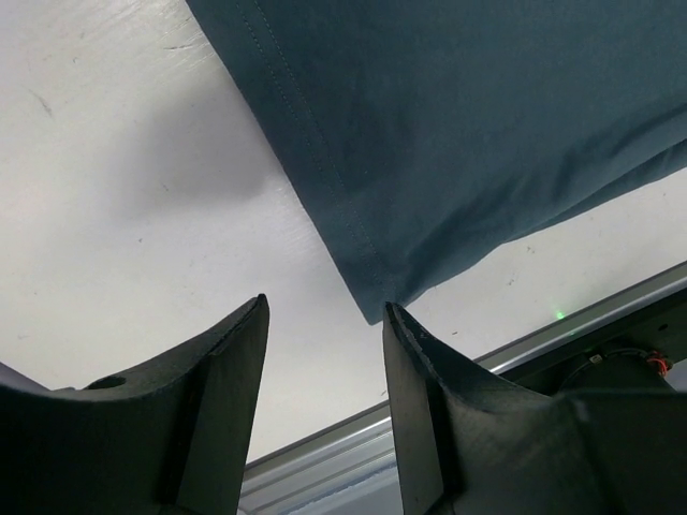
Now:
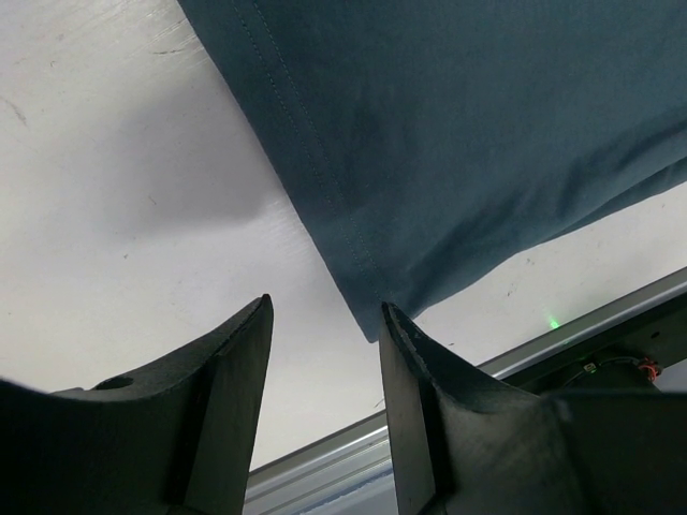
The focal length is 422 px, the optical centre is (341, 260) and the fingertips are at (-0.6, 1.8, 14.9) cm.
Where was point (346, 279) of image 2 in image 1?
[347, 263]
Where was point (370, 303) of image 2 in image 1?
[370, 285]
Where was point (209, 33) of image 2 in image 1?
[214, 29]
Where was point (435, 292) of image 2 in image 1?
[432, 275]
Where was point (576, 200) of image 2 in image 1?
[570, 185]
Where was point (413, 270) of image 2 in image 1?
[412, 255]
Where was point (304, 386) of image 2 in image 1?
[307, 374]
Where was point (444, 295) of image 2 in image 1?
[442, 278]
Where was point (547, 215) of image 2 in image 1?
[542, 200]
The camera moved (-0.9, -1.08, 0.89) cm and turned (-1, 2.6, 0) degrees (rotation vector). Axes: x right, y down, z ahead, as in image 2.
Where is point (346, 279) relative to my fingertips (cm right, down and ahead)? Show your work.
Match in image 1: (347, 263)
Lens distortion: small
Corrected for the turn = (347, 263) rotated by (1, -2.6, 0) degrees = (328, 256)
Shift in y = 256 − 279 = -23 px
Pixels from centre = 256 − 260 = -4 px
Depth = (focal length × move down − pixels from centre × move ahead) ÷ shift = (422 × (-1.08) − (-4) × 0.89) ÷ (-23) = (-455.76 − (-3.56)) ÷ (-23) = -452.2 ÷ (-23) = 19.7 cm
Right of the camera = (x − centre x) × depth ÷ focal length = (346 − 341) × 19.7 ÷ 422 = 0.2 cm
Down from the camera = (y − centre y) × depth ÷ focal length = (279 − 260) × 19.7 ÷ 422 = 0.9 cm
Offset = (right, down, depth) − fingertips = (0.2, 0.9, 19.7) − (-0.6, 1.8, 14.9) = (0.8, -0.9, 4.8) cm
Between the fingers? no
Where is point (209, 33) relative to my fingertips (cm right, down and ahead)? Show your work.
Match in image 1: (214, 29)
Lens distortion: small
Corrected for the turn = (214, 29) rotated by (1, -2.6, 0) degrees = (191, 16)
Shift in x = 191 − 209 = -18 px
Pixels from centre = 191 − 341 = -150 px
Depth = (focal length × move right − pixels from centre × move ahead) ÷ shift = (422 × (-0.9) − (-150) × 0.89) ÷ (-18) = (-379.8 − (-133.5)) ÷ (-18) = -246.3 ÷ (-18) = 13.7 cm
Right of the camera = (x − centre x) × depth ÷ focal length = (209 − 341) × 13.7 ÷ 422 = -4.3 cm
Down from the camera = (y − centre y) × depth ÷ focal length = (33 − 260) × 13.7 ÷ 422 = -7.4 cm
Offset = (right, down, depth) − fingertips = (-4.3, -7.4, 13.7) − (-0.6, 1.8, 14.9) = (-3.7, -9.2, -1.2) cm
Between the fingers? no
